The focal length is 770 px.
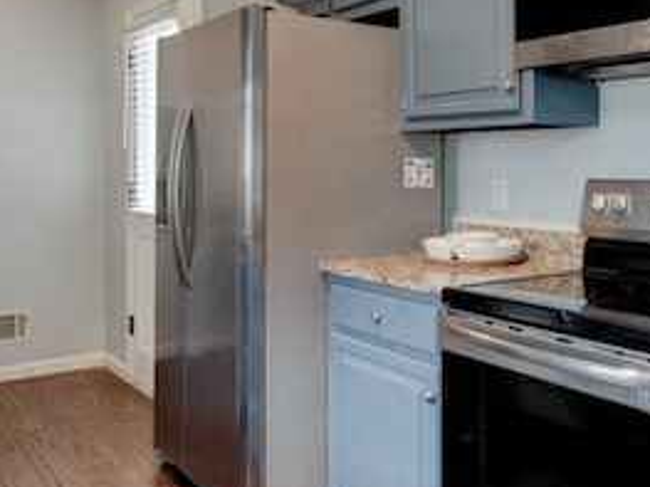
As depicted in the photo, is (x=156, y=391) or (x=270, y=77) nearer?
(x=270, y=77)

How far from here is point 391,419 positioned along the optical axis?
228 cm

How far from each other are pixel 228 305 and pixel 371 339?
1.66ft

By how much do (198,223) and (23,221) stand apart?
2.19 meters

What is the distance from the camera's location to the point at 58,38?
4535 mm

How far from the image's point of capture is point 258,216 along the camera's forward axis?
2.42 metres

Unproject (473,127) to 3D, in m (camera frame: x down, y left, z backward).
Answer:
(-0.37, -0.47, -2.37)

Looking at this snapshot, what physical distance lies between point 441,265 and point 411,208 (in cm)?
37

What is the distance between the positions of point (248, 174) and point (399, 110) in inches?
23.0

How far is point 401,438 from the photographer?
224 centimetres

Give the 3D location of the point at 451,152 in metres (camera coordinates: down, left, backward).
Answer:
(-0.34, -0.47, -2.81)

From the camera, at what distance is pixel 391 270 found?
2.31 m

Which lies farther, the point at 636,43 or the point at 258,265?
the point at 258,265

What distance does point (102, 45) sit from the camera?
15.3 ft

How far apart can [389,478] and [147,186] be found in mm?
2408

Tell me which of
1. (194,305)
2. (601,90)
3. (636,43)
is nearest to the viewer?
(636,43)

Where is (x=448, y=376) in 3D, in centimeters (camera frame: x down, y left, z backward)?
(33, -32, -199)

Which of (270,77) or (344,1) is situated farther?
(344,1)

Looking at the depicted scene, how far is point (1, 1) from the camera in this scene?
14.3 feet

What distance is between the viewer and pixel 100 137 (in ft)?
15.4

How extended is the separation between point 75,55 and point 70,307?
57.9 inches

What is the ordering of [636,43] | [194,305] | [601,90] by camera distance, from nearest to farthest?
1. [636,43]
2. [601,90]
3. [194,305]

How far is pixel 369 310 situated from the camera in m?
2.34
